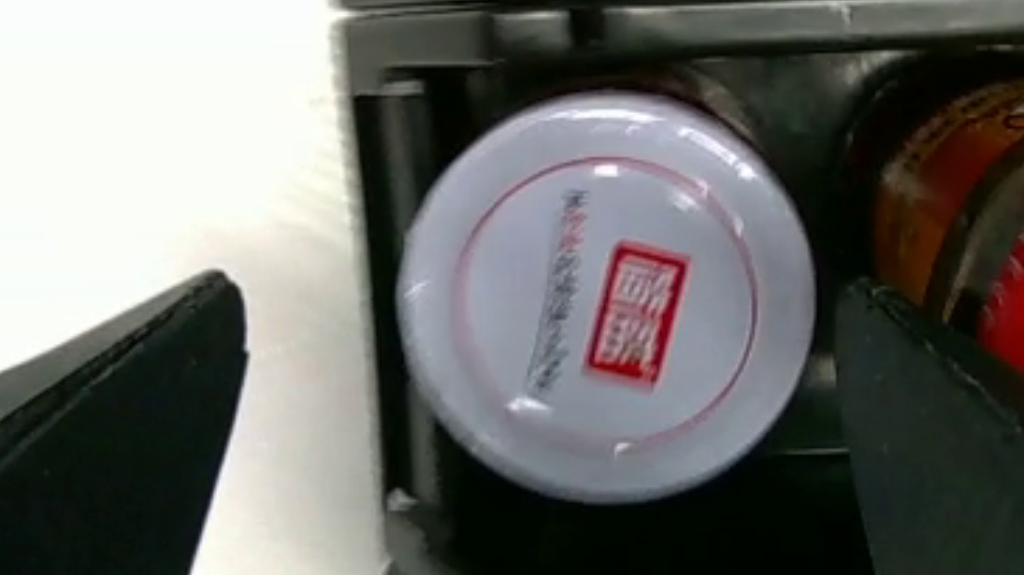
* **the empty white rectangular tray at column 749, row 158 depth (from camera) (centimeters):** empty white rectangular tray not visible
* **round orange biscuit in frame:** NO
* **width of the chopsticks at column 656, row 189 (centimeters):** chopsticks not visible
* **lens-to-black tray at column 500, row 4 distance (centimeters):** 18
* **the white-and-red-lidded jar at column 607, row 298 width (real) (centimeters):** 6
